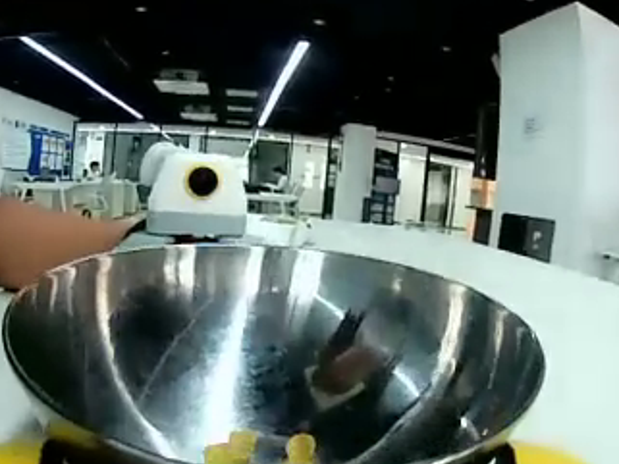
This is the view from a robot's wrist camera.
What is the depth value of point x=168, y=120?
~5.91 m
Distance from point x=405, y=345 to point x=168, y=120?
~6.39 m
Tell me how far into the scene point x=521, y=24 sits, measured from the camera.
~2.91 m
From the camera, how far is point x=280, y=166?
~6.11 m
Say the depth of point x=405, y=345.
~0.19 m
